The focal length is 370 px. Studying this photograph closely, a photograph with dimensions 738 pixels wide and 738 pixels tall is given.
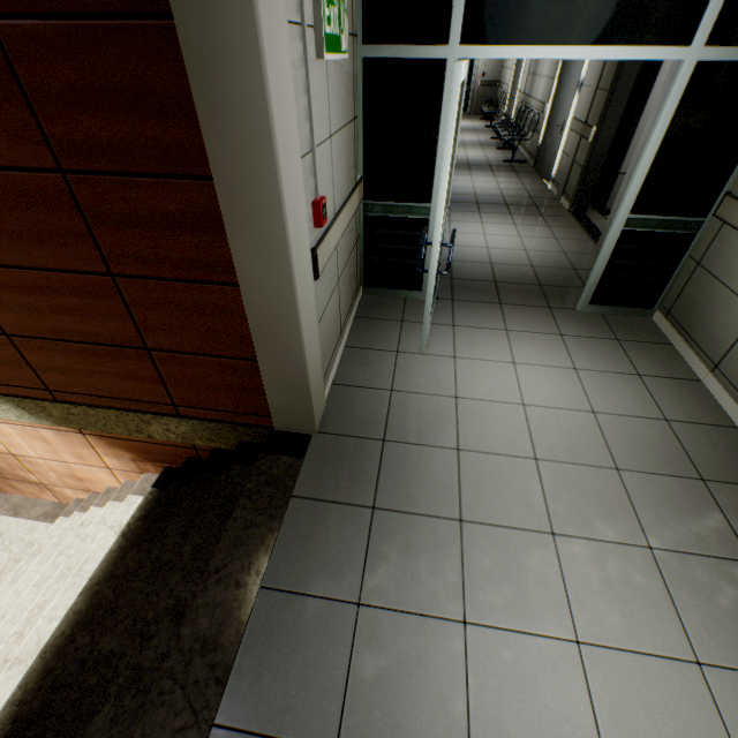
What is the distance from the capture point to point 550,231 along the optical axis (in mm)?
5527

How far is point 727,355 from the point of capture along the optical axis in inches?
110

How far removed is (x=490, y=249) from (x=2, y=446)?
19.0 feet

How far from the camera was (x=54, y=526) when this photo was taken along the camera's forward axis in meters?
3.67

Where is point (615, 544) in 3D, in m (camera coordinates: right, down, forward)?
(1.33, 0.95, 2.00)

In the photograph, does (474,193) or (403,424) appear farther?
(474,193)

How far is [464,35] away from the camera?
8.59ft

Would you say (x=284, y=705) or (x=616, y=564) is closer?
(x=284, y=705)

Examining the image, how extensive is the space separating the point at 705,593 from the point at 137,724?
261cm

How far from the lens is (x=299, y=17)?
161cm

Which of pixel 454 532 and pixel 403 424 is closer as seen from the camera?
pixel 454 532

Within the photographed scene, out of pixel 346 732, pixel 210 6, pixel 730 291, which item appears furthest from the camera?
pixel 730 291

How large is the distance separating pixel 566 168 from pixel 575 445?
236 inches

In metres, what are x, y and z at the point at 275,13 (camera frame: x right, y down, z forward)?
(-0.33, -1.26, 1.30)

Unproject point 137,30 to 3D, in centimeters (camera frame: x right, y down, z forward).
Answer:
(-81, -118, 129)

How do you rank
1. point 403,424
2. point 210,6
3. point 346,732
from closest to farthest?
point 210,6 < point 346,732 < point 403,424

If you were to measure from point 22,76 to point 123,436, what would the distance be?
239 cm

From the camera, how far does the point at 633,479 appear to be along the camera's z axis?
7.56ft

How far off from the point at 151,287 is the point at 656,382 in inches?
145

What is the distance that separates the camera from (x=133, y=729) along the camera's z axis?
157cm

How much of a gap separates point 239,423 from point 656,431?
116 inches

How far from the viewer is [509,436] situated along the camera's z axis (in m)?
2.56

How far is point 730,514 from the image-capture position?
213 centimetres
